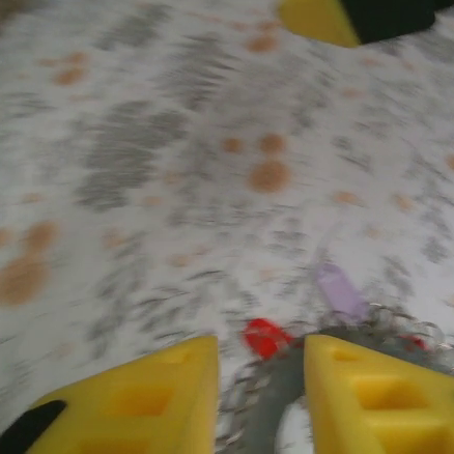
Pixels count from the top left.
Moving the red tag at pixel [263, 335] horizontally to reach the lilac plastic tag at pixel [346, 301]: right or left?
[A] left
[B] right
=> B
Is the lilac plastic tag at pixel [346, 301] less than 2 inches in width?
[A] Yes
[B] No
=> A
Does the red tag at pixel [263, 335] have a width below 2.4 inches?
[A] Yes
[B] No
=> A
